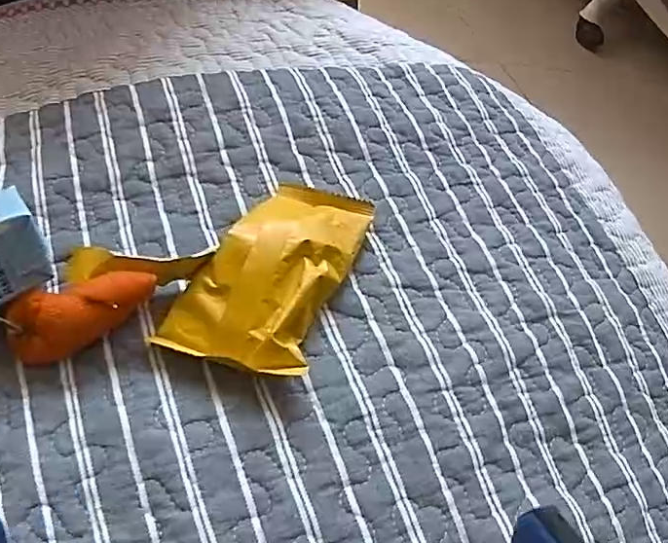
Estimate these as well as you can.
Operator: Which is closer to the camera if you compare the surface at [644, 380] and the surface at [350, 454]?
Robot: surface at [350, 454]
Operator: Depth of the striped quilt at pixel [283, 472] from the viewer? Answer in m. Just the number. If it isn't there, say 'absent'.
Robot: 0.246
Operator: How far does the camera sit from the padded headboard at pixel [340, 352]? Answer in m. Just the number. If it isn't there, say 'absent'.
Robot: absent
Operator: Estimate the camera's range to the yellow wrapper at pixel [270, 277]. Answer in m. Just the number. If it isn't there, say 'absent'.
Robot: 0.278
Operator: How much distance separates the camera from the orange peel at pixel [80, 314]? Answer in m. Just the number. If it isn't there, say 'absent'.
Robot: 0.245
